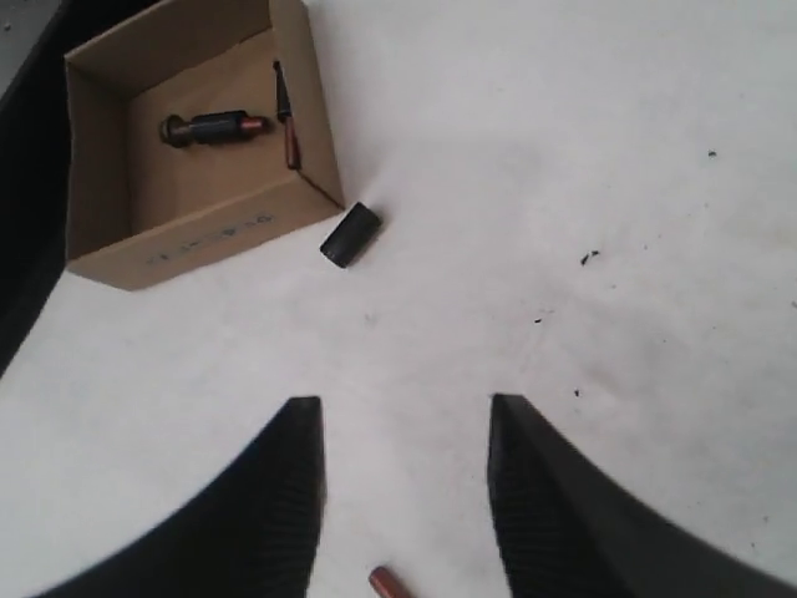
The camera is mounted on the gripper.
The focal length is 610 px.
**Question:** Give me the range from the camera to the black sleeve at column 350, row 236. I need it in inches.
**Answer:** 12.3

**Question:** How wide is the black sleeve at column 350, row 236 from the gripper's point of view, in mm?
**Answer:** 18

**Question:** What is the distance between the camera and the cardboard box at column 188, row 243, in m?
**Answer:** 0.328

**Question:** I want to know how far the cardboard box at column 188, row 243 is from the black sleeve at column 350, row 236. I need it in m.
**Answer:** 0.089

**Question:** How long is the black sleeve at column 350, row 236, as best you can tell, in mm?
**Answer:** 33

